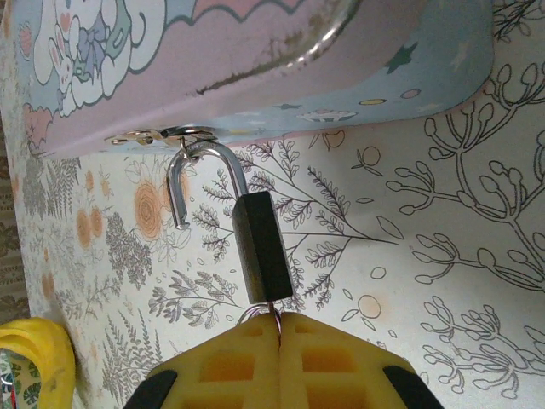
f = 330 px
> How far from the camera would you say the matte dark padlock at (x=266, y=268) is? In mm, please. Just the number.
89
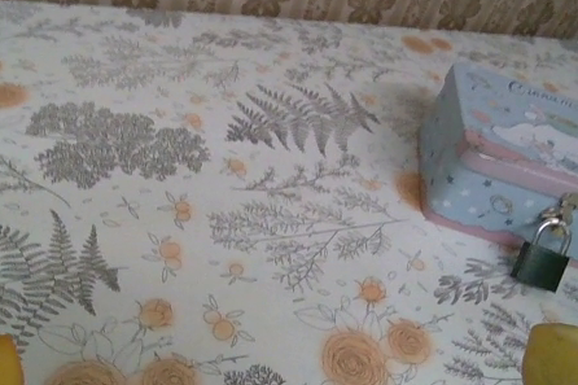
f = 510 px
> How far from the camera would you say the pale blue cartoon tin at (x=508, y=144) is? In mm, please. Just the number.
358
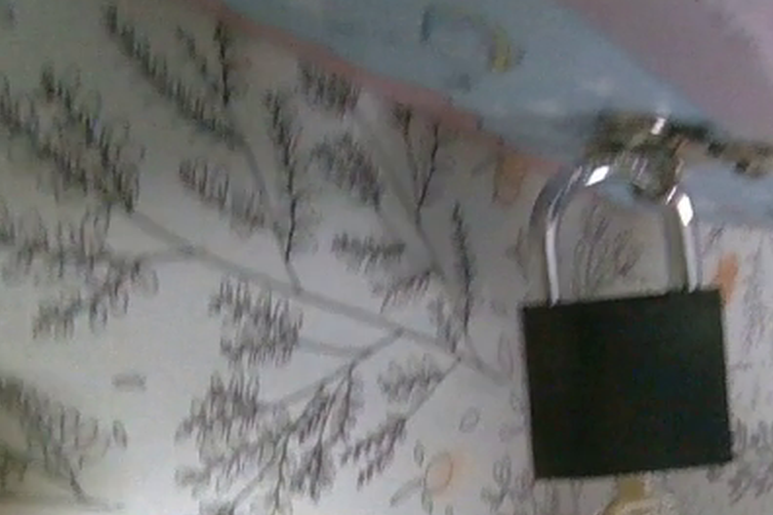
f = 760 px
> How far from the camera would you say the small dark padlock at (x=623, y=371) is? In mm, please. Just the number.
114
